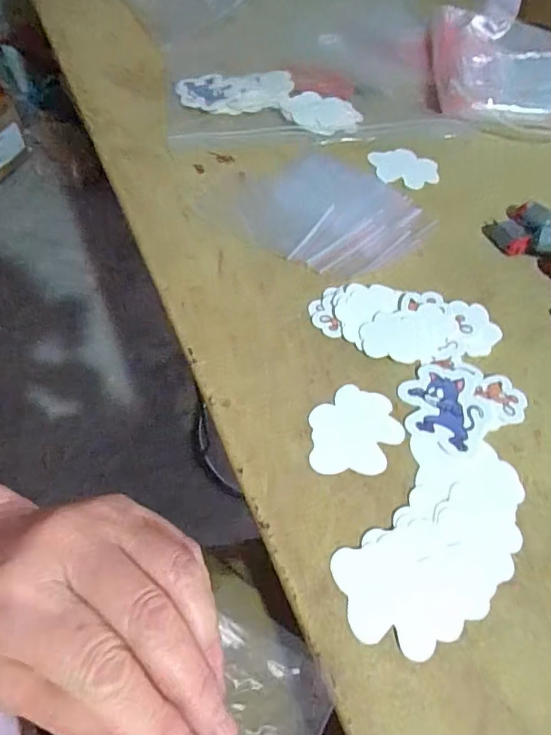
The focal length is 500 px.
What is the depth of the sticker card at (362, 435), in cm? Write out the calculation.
Edge pixels: (310, 431), (405, 431)
Physical size ≈ 5.7 cm
Apparent size = 405 − 310 = 95 px
Depth = focal length × physical size / apparent size = 500 × 5.7 / 95 = 30.0 cm
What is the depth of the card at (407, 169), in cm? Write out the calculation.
Edge pixels: (367, 158), (439, 178)
Physical size ≈ 6.8 cm
Apparent size = √((439 − 367)² + (178 − 158)²) = 75 px
Depth = focal length × physical size / apparent size = 500 × 6.8 / 75 = 45.3 cm
